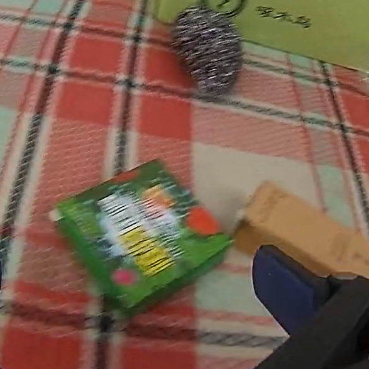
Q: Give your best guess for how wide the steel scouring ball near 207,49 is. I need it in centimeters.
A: 4.3 centimeters
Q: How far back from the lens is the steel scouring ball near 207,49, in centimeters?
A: 29.1 centimeters
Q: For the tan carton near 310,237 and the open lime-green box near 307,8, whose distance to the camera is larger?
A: the open lime-green box
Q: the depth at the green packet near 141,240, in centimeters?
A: 20.3 centimeters
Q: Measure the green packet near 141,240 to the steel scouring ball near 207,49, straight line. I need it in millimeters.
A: 141 millimeters
